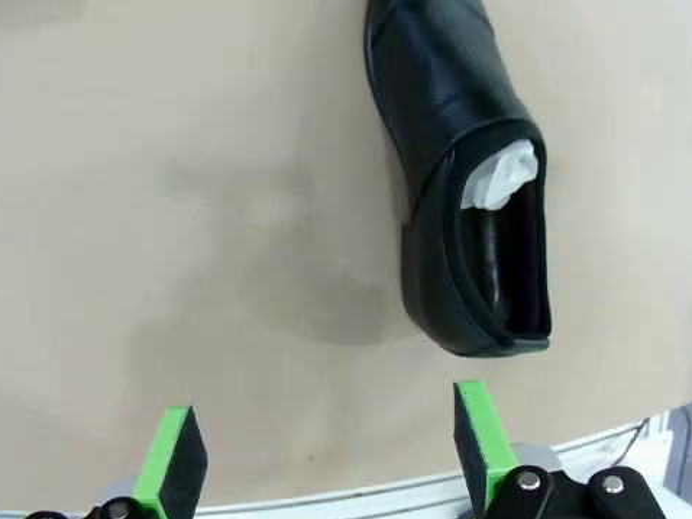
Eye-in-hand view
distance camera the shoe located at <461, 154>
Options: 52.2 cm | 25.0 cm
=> 25.0 cm
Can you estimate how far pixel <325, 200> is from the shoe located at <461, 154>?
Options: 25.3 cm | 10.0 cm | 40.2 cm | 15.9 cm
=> 10.0 cm
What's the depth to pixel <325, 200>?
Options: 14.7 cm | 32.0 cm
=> 32.0 cm
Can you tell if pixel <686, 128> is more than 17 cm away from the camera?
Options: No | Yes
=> Yes
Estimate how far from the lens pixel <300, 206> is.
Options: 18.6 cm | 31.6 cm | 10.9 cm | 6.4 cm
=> 31.6 cm
